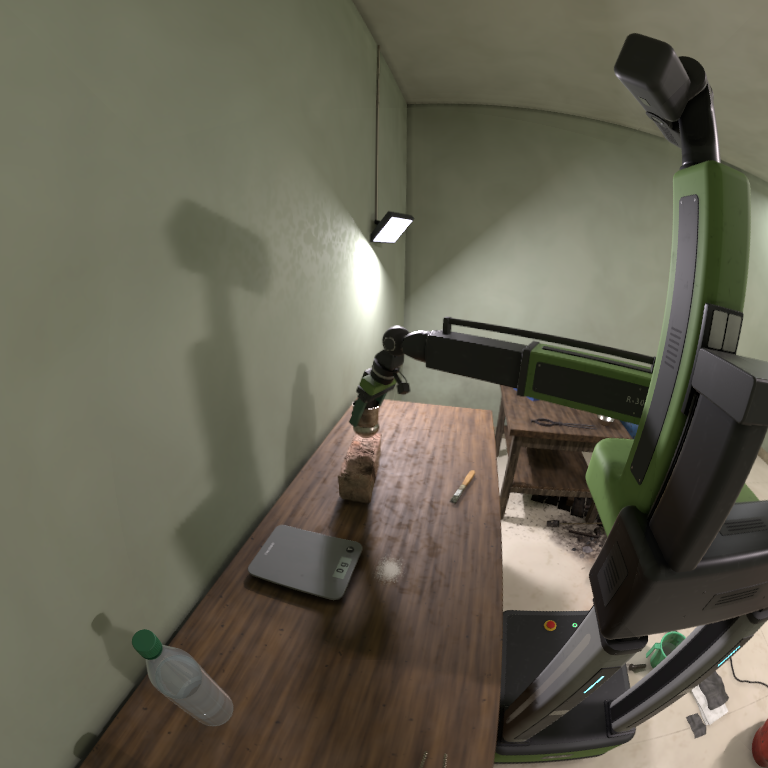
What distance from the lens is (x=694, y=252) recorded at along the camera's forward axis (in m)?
0.287

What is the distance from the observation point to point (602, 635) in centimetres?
35.2

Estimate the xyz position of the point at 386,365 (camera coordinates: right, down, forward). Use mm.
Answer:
(6, -45, 846)

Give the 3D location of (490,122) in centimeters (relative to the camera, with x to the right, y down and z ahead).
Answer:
(75.9, -186.3, 194.2)

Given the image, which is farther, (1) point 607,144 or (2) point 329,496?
(1) point 607,144

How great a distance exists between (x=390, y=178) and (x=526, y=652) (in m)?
2.326

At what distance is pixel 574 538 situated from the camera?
5.446 feet

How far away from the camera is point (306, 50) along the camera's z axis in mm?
683

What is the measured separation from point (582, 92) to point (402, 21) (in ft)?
4.005

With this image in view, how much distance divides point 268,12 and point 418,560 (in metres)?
1.365

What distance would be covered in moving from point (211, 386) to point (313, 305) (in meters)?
0.506

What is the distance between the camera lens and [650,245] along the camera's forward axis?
1949mm

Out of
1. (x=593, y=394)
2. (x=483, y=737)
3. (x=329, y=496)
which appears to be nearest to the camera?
(x=483, y=737)

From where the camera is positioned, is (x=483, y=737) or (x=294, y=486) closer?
(x=483, y=737)

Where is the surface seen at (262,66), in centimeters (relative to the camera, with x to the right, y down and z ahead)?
(-28.1, -73.5, 54.3)

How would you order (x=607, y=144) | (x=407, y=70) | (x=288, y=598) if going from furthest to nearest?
(x=607, y=144), (x=407, y=70), (x=288, y=598)

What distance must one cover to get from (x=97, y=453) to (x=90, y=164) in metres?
0.394

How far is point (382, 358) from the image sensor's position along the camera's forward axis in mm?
847

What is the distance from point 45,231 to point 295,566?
73.8 centimetres

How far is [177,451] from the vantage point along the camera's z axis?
21.23 inches

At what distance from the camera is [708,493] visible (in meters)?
0.252

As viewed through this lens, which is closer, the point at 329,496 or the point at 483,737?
the point at 483,737

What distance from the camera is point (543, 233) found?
7.070 ft
